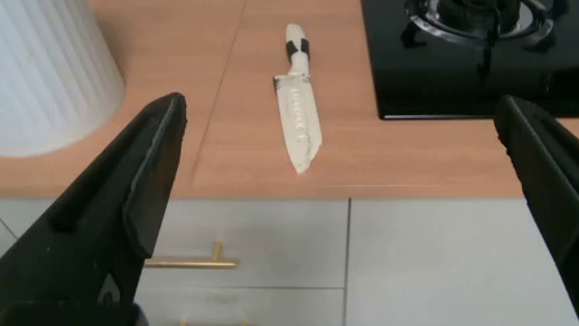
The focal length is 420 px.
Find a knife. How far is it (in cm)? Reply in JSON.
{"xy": [297, 115], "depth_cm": 45.6}
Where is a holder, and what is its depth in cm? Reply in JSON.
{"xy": [9, 31], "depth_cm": 36.2}
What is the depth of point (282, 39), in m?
0.598
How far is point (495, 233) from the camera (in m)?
0.457
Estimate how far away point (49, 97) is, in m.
0.410
